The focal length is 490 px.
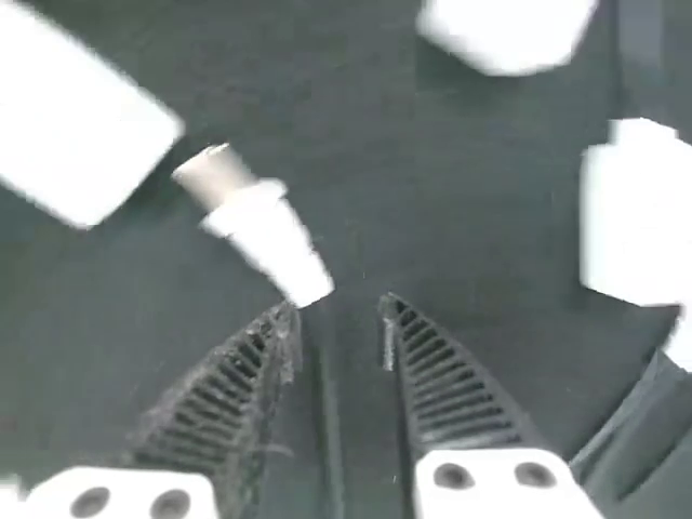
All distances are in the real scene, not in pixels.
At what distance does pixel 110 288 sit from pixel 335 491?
0.343 feet

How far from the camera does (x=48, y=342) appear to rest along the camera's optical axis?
5.60 inches

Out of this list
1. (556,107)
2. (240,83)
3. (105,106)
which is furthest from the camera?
(556,107)

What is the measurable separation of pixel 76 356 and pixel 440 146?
0.126 meters

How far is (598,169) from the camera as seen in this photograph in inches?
6.26

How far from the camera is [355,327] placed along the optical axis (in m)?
0.161

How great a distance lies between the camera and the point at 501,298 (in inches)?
6.71

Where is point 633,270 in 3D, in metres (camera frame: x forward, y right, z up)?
(0.156, 0.093, -0.006)

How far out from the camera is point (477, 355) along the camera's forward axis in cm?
17.4

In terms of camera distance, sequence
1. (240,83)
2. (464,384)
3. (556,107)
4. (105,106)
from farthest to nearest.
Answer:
(556,107) > (240,83) > (105,106) > (464,384)

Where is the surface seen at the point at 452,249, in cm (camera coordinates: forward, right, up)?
(16.2, 3.7, 0.1)

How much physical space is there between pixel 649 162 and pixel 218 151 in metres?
0.130

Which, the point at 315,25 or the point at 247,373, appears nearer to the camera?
the point at 247,373

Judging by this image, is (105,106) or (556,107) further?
(556,107)

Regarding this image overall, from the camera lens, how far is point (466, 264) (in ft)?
0.539

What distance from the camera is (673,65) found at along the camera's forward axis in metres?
0.163

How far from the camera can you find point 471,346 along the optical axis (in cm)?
17.3

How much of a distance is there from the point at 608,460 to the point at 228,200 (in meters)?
0.182

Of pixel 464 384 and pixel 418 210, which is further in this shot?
pixel 418 210

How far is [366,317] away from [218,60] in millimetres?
89

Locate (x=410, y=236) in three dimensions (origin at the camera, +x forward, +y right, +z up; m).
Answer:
(0.158, 0.022, 0.005)

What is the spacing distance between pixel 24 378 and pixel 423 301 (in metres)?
0.123

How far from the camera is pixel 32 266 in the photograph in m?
0.137
